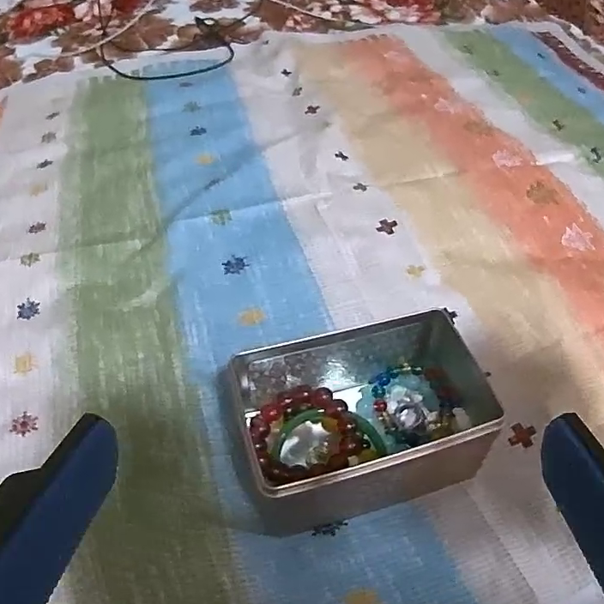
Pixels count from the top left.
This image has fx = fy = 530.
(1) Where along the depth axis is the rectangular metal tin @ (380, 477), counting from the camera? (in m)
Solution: 0.268
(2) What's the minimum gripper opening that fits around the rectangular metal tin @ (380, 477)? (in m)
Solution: 0.111
